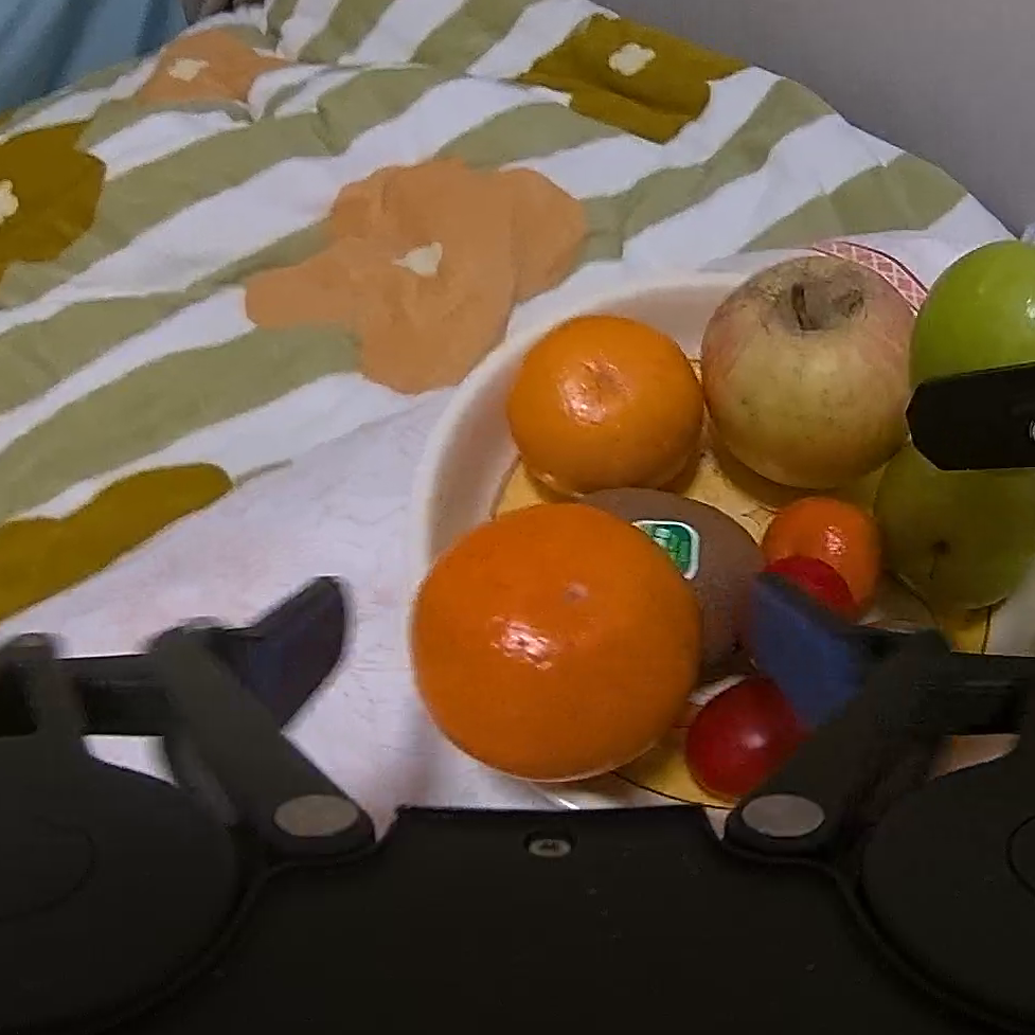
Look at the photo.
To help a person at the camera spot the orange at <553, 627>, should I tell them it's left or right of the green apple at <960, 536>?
left
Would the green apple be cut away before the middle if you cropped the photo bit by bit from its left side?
no
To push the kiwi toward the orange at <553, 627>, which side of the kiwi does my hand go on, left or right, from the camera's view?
right
